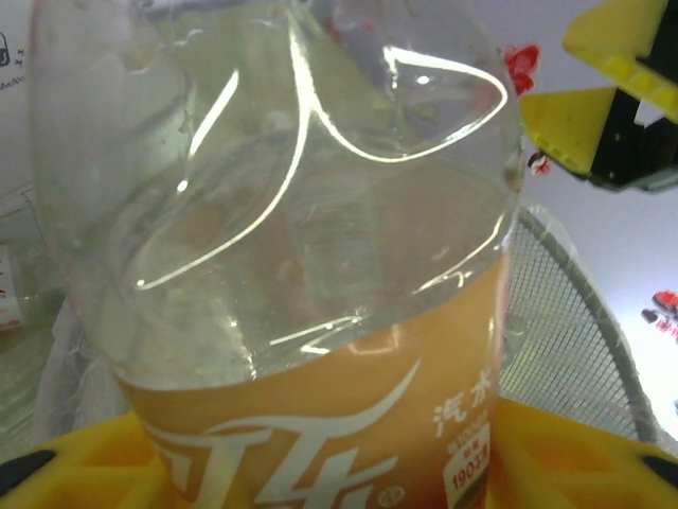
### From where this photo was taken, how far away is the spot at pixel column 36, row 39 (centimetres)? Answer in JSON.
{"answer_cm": 35}

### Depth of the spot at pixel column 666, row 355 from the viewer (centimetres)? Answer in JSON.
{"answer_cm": 65}

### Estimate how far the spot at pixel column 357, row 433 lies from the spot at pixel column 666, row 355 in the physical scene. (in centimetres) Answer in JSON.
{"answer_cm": 81}

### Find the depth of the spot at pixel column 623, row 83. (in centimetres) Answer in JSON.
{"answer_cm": 18}

